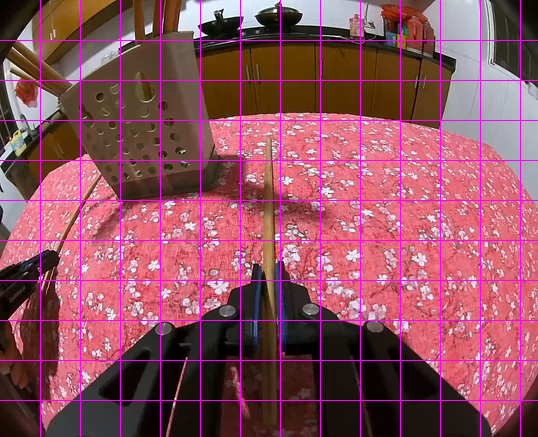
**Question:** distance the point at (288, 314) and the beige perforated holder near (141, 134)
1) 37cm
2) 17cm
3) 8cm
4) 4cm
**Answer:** 2

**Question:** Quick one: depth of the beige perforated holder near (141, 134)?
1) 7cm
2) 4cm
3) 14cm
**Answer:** 3

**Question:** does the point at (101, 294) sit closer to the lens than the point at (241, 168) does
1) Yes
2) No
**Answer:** 1

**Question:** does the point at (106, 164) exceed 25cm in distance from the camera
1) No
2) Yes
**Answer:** 1

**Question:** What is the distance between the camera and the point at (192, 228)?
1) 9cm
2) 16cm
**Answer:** 2

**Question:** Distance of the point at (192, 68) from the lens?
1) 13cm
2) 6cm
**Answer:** 1

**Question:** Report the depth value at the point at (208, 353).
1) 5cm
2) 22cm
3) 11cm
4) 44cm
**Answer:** 1

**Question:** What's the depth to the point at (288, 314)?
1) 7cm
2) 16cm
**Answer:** 1

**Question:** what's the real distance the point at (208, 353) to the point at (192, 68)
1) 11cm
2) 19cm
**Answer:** 2

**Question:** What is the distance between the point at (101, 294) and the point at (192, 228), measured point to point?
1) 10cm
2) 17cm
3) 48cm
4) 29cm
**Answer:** 1

